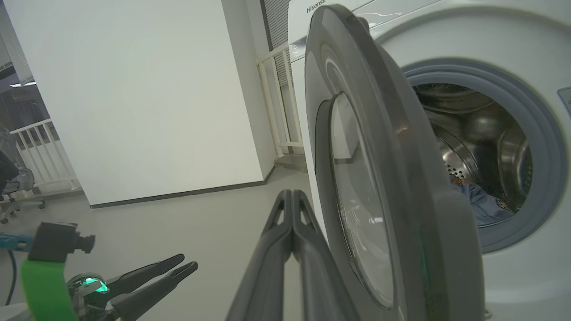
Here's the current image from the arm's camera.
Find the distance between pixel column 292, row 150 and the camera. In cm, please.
Depth: 192.8 centimetres.
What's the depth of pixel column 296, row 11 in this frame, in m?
0.460 metres, roughly.
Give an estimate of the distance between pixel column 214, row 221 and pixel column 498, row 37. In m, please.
Roughly 1.316 metres in a straight line.
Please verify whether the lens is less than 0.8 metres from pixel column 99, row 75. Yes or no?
no
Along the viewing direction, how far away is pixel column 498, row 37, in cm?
I'd estimate 24.1 centimetres.
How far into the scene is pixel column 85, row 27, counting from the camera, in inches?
Depth: 52.6 inches.
